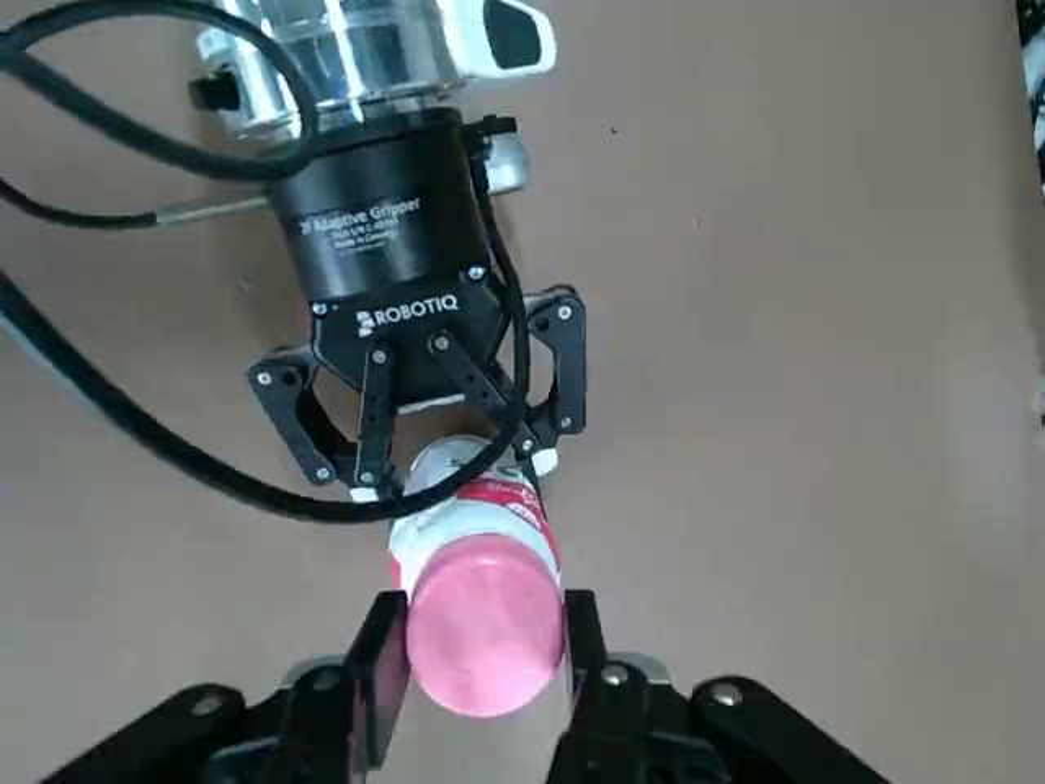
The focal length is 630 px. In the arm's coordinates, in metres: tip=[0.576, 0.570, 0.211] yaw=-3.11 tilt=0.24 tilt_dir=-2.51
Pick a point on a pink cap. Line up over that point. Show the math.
Pink cap: at (484, 626)
Spot straight below the gripper: (488, 612)
Gap right in the picture ~ -0.001 m
Gap up in the picture ~ -0.003 m
Picture right, in the arm's axes = (cos(yaw), sin(yaw)) = (cos(-3.11), sin(-3.11)) = (-1.000, -0.032)
Picture up, in the arm's axes = (-sin(yaw), cos(yaw)) = (0.032, -1.000)
Move = gap right * picture right + gap up * picture up = -0.001 * (-1.000, -0.032) + (-0.003) * (0.032, -1.000) = (0.001, 0.003) m
New position = tip + move = (0.576, 0.570) + (0.001, 0.003) = (0.577, 0.573) m
Distance to move = sqrt(0.001**2 + 0.003**2) = 0.003 m
Lined up before moving (within 0.02 m)? 0.003 < 0.02, so yes
